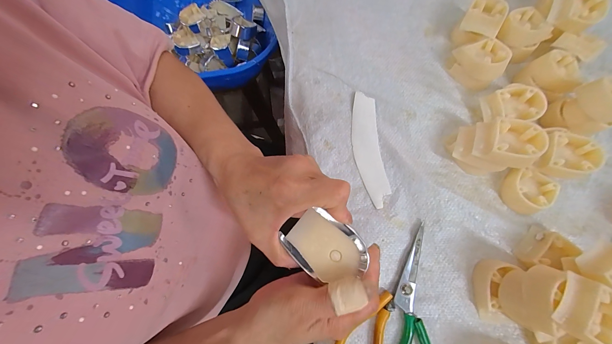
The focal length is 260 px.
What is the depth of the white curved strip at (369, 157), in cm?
32.9
